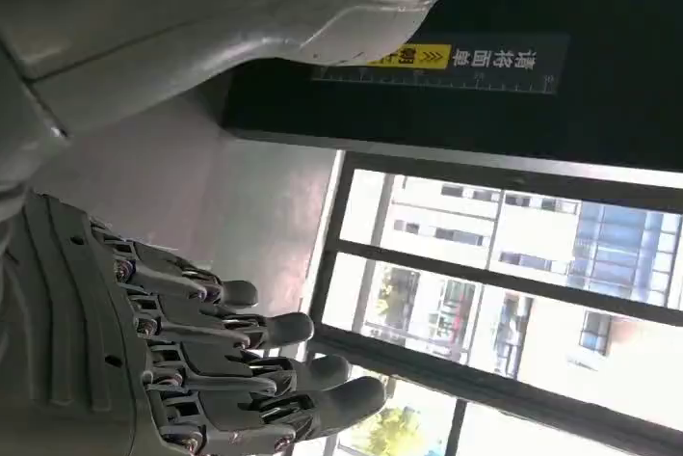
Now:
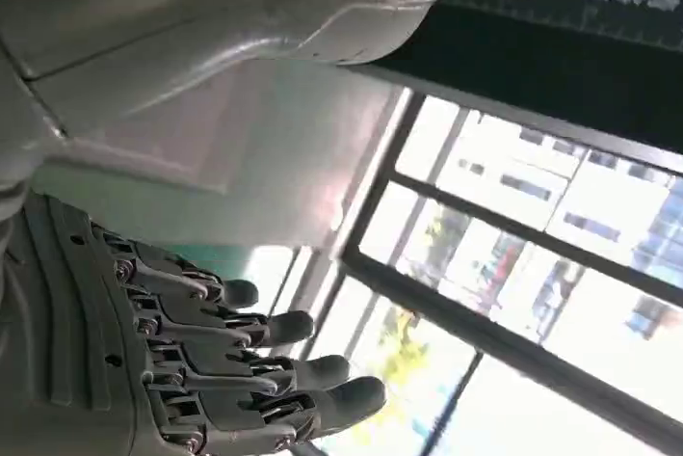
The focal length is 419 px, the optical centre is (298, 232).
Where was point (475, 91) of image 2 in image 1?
[410, 143]
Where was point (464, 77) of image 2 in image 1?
[399, 135]
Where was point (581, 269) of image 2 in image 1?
[528, 301]
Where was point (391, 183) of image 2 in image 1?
[339, 253]
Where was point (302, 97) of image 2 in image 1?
[261, 177]
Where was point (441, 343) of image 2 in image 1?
[421, 402]
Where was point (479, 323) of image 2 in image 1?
[451, 371]
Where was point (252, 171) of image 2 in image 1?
[227, 247]
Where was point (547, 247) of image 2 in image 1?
[493, 284]
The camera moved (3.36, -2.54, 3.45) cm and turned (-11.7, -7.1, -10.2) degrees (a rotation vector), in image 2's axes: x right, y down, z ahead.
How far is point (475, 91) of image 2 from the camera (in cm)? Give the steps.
In image 1: (410, 143)
Lens distortion: small
Without the rotation = (410, 143) rotated by (11.7, 7.1, 10.2) degrees = (501, 71)
Disparity in x = 501 - 475 = 26 px
Pixels from centre = 501 - 298 = 203 px
Depth = (focal length * move right - pixels from centre * move ahead) / disparity = (419 * 3.36 - 203 * 3.45) / 26 = (1407.84 - 700.35) / 26 = 707.49 / 26 = 27.2 cm
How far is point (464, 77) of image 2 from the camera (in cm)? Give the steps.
In image 1: (399, 135)
Lens distortion: small
Without the rotation = (399, 135) rotated by (11.7, 7.1, 10.2) degrees = (491, 60)
Disparity in x = 491 - 464 = 27 px
Pixels from centre = 491 - 298 = 193 px
Depth = (focal length * move right - pixels from centre * move ahead) / disparity = (419 * 3.36 - 193 * 3.45) / 27 = (1407.84 - 665.85) / 27 = 741.99 / 27 = 27.5 cm
